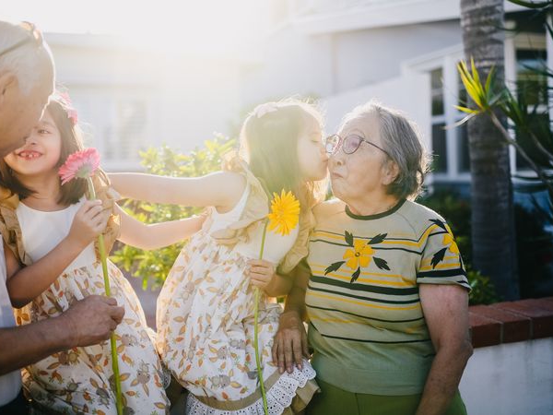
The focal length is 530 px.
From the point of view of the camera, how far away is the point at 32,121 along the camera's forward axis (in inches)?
59.6

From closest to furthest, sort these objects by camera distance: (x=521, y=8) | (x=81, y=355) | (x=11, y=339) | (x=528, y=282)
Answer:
(x=11, y=339), (x=81, y=355), (x=528, y=282), (x=521, y=8)

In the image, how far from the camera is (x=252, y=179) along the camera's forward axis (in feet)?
7.11

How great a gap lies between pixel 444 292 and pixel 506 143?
2.44 metres

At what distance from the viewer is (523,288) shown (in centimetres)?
534

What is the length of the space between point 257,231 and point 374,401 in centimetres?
81

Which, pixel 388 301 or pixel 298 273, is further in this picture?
pixel 298 273

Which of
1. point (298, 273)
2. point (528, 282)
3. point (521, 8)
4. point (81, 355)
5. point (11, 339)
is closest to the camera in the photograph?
point (11, 339)

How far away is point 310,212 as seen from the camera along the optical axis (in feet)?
7.70

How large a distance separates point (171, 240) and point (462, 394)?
1725mm

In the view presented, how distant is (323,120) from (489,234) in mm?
2225

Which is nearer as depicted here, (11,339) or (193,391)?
(11,339)

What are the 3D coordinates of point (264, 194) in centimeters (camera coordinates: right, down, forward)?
(-5, -6, 217)

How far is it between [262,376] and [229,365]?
134 millimetres

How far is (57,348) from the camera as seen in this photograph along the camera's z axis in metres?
1.56

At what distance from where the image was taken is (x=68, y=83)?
11344 millimetres

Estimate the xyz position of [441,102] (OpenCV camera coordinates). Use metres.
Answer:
(3.26, -2.08, 10.43)

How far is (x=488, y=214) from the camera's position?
406cm

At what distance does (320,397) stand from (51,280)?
3.74ft

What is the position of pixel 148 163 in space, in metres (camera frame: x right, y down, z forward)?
(-0.82, -0.28, 3.37)

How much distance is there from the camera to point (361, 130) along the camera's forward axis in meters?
2.18

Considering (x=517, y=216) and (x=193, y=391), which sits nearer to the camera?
(x=193, y=391)

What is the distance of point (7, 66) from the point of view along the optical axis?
142cm
